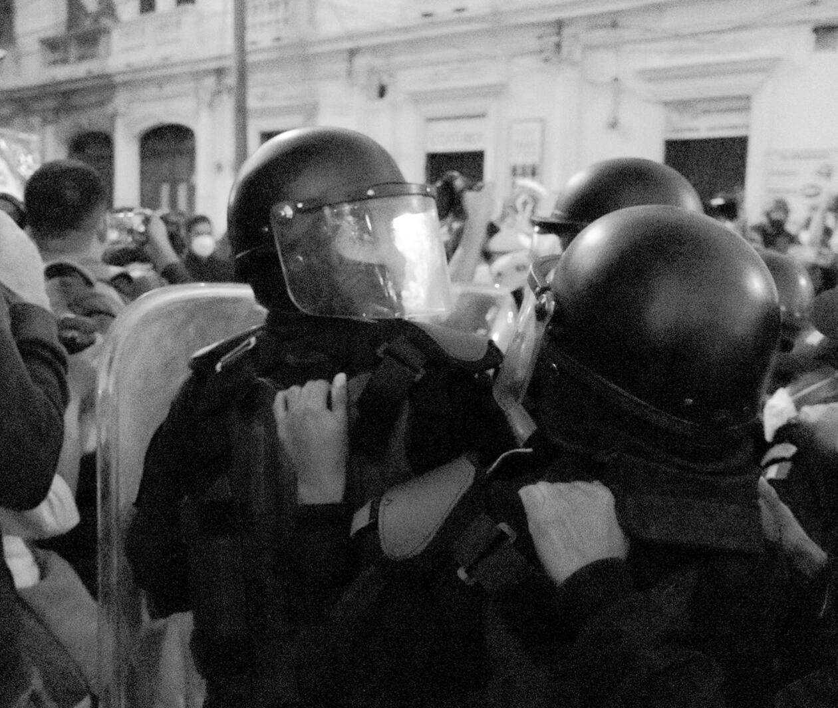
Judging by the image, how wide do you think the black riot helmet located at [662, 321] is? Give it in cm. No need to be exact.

26 centimeters.

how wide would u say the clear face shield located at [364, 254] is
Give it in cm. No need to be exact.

22 centimeters.

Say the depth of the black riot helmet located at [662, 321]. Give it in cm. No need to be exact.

148 centimeters.

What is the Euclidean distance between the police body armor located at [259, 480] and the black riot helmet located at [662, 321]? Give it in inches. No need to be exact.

19 inches.

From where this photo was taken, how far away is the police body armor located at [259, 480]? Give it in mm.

1603 millimeters.

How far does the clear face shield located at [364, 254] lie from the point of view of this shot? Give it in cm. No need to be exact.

178 centimeters.

